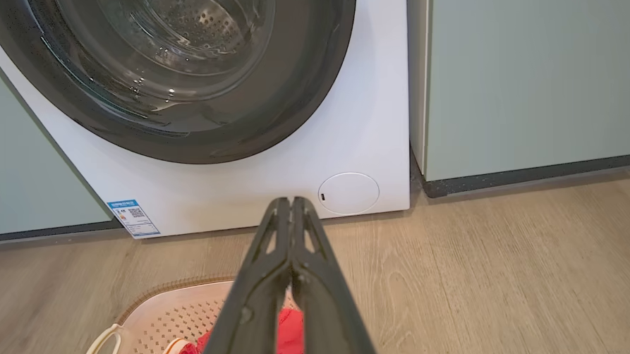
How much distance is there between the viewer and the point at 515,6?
460 mm

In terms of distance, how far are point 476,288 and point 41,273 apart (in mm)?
928

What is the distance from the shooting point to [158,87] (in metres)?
0.518

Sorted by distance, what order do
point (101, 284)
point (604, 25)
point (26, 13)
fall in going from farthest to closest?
1. point (101, 284)
2. point (604, 25)
3. point (26, 13)

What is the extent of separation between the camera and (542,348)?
0.511 meters

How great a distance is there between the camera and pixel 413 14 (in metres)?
0.475

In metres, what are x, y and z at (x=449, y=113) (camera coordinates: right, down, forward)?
(0.214, -0.103, 0.567)

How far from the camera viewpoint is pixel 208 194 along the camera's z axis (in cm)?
66.3

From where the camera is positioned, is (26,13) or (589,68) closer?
(26,13)

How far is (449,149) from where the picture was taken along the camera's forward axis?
0.615m

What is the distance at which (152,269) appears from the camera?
0.730 meters

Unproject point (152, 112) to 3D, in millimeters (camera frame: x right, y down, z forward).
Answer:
(-259, -102, 527)

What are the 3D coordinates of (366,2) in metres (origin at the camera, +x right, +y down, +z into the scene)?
(0.066, -0.224, 0.435)

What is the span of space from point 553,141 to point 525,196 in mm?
138

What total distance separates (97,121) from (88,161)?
0.129 meters

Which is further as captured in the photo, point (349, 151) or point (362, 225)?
point (362, 225)

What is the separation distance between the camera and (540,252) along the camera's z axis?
0.616 metres

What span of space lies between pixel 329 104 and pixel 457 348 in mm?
400

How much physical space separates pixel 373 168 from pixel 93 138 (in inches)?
19.39

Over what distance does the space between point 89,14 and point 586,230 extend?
34.12 inches

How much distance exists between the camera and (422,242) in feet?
2.195

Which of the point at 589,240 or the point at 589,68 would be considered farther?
the point at 589,240

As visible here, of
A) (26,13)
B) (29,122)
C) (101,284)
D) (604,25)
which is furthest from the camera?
(101,284)
